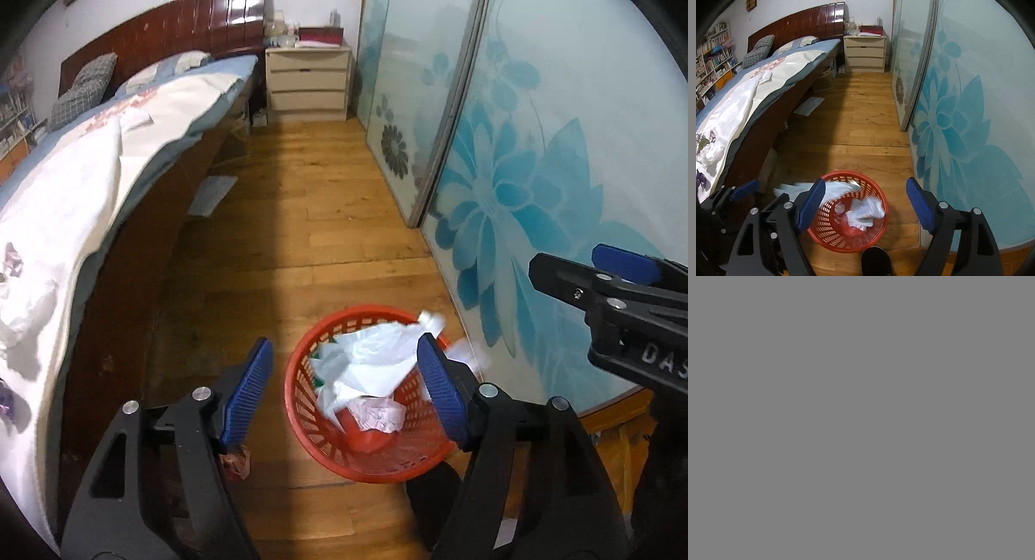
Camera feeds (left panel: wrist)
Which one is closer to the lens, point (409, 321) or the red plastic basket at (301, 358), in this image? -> The red plastic basket at (301, 358) is closer to the camera.
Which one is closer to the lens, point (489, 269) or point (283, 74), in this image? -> Point (489, 269) is closer to the camera.
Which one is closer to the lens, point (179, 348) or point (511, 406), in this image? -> Point (511, 406) is closer to the camera.
